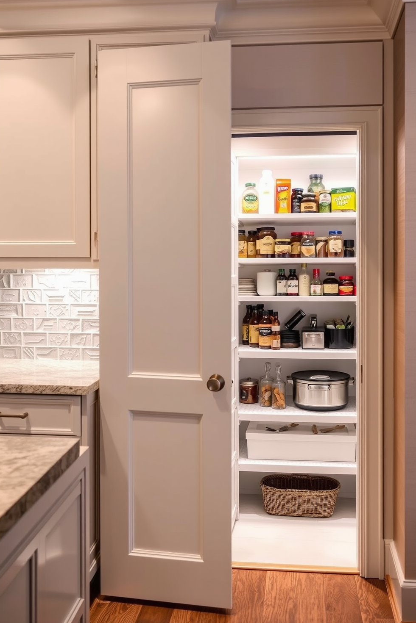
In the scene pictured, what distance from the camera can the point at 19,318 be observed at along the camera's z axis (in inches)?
108

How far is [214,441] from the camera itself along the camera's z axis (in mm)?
2081

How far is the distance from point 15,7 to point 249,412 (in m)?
2.33

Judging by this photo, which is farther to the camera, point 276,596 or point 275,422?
point 275,422

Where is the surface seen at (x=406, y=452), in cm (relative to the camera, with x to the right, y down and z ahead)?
(77, 55, 208)

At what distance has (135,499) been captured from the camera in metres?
2.17

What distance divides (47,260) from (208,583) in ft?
4.93

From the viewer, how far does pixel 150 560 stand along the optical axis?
2.16 m

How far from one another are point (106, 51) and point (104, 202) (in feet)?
1.92

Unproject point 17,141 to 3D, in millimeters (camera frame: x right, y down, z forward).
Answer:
(-828, -739, 2317)

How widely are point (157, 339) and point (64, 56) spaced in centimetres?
128

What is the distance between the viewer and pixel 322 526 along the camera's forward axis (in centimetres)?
298

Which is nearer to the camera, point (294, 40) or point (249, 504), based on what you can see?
point (294, 40)

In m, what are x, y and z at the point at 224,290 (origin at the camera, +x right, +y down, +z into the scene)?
(0.06, -0.08, 2.05)

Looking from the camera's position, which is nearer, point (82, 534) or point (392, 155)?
point (82, 534)

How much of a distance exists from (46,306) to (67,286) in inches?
6.2

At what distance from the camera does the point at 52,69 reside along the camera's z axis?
229 cm

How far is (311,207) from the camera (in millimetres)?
3119

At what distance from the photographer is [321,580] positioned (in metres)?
2.40

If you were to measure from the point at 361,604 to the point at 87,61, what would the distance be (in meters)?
2.55

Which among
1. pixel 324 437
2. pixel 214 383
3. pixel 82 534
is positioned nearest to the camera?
pixel 82 534

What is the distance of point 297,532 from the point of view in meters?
2.90

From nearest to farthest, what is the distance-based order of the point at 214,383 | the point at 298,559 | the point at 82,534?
1. the point at 82,534
2. the point at 214,383
3. the point at 298,559
